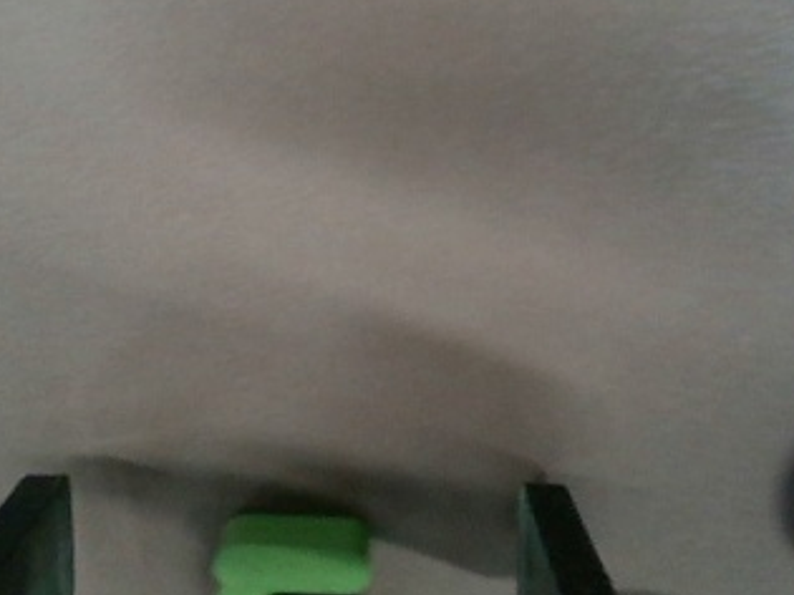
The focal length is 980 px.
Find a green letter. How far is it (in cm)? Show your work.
Pixel: (293, 591)
Endpoints: (215, 591), (366, 591)
Size in pixels = 366 - 215 = 151 px
Actual size ≈ 2.3 cm
Depth = focal length × actual size / size in pixels = 980 × 2.3 / 151 = 14.9 cm
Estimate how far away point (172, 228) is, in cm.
14.6
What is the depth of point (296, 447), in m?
0.154
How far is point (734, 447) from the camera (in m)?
0.149
